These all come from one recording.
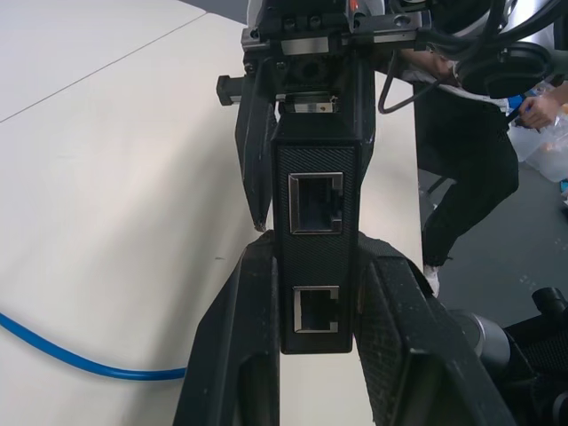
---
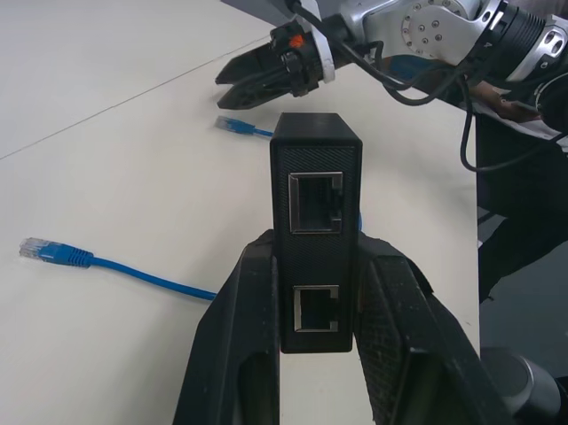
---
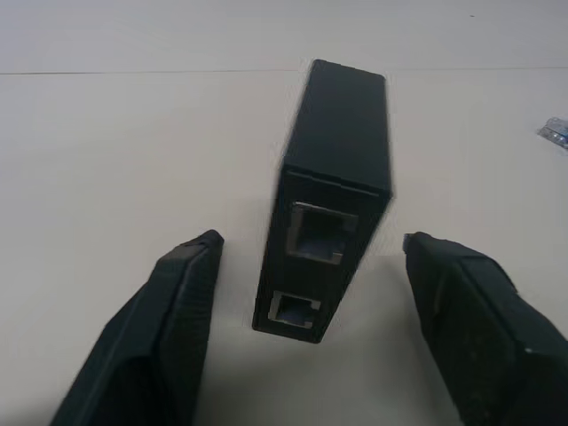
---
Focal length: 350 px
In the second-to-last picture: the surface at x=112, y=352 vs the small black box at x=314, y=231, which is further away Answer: the surface at x=112, y=352
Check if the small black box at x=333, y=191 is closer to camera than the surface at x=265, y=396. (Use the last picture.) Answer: yes
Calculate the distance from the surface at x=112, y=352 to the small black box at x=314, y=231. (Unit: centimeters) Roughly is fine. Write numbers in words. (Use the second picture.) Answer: sixteen centimetres
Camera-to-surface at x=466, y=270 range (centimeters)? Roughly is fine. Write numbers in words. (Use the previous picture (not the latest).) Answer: thirty-three centimetres
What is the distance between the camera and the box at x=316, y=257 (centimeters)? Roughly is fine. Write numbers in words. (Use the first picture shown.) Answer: eight centimetres
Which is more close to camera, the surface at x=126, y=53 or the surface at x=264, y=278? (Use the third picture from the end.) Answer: the surface at x=264, y=278
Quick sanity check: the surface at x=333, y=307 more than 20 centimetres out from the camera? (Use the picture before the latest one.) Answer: no
